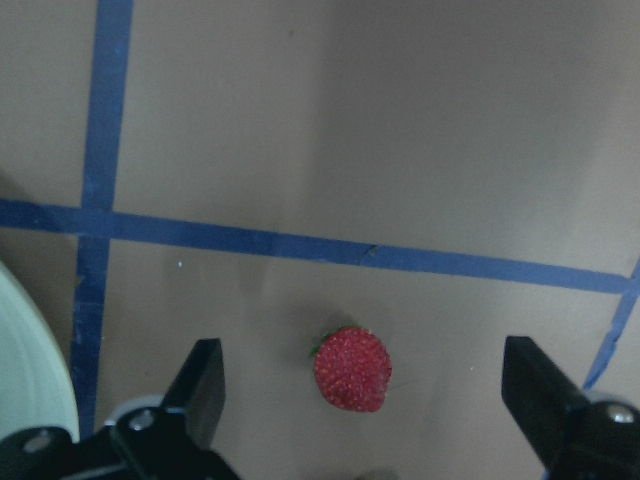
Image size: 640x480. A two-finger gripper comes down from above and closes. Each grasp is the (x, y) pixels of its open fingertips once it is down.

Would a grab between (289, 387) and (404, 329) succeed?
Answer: Yes

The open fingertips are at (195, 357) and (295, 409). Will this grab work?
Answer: No

